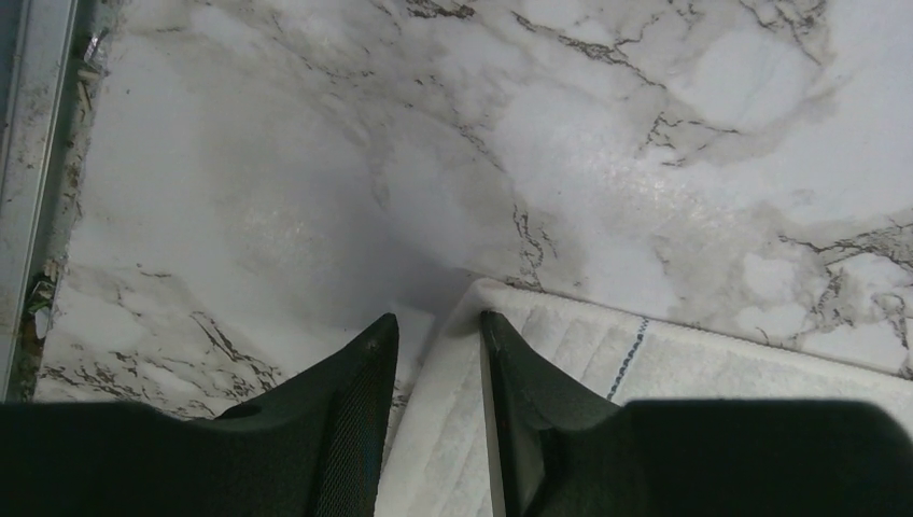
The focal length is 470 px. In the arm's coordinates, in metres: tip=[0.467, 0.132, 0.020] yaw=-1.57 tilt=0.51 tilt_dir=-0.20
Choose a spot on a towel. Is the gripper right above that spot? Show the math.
Towel: at (638, 358)
Going straight down, the gripper lands at: (437, 317)
Gap right in the image ~ 0.073 m
Gap up in the image ~ -0.021 m
Image right, in the arm's axes = (cos(yaw), sin(yaw)) = (cos(-1.57), sin(-1.57)) = (0.001, -1.000)
Image up, in the arm's axes = (-sin(yaw), cos(yaw)) = (1.000, 0.001)
Move = gap right * image right + gap up * image up = 0.073 * (0.001, -1.000) + (-0.021) * (1.000, 0.001) = (-0.021, -0.073) m
New position = tip + move = (0.467, 0.132) + (-0.021, -0.073) = (0.446, 0.059) m
Length of the move = sqrt((-0.021)**2 + (-0.073)**2) = 0.076 m
Lined up (within 0.02 m)? 0.076 >= 0.02, so no
